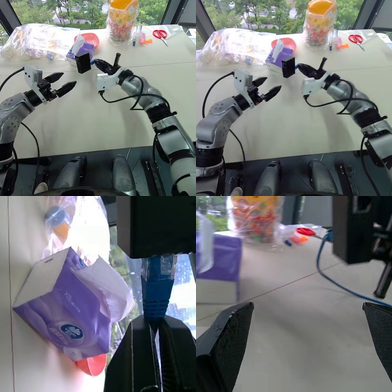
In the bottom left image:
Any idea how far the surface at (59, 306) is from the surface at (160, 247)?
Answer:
Around 0.182 metres
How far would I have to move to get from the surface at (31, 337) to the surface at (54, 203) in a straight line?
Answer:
Around 0.219 metres
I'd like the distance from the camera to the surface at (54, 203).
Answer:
Around 0.356 metres
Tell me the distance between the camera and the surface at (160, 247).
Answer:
Around 0.067 metres
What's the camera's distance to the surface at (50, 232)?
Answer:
Around 0.347 metres
